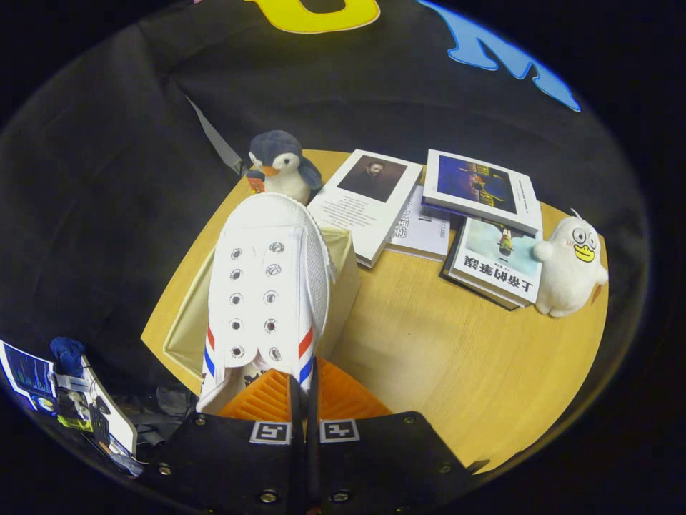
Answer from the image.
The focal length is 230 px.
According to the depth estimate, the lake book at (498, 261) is 12.8 inches from the camera.
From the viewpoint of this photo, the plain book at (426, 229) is 16.6 inches away.
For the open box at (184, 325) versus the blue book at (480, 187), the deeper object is the blue book.
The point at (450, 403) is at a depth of 11.3 inches.
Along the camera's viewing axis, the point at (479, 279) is 12.7 inches out.
